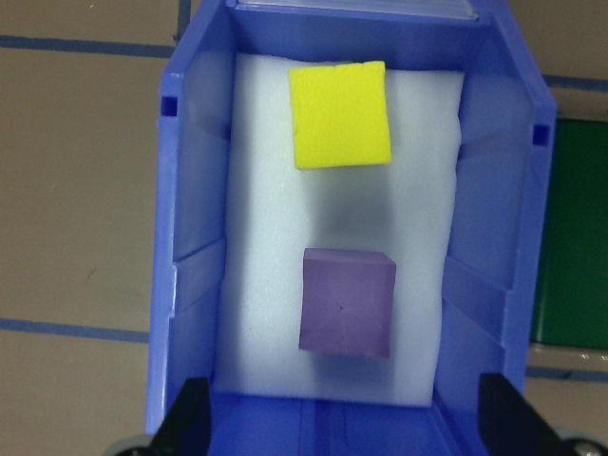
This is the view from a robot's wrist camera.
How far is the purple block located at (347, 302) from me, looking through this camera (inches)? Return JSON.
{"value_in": 10.8}

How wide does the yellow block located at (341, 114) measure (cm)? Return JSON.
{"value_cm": 5.6}

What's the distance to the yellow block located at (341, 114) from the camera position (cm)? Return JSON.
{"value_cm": 26.6}

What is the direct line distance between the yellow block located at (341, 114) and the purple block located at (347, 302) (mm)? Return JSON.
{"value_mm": 116}

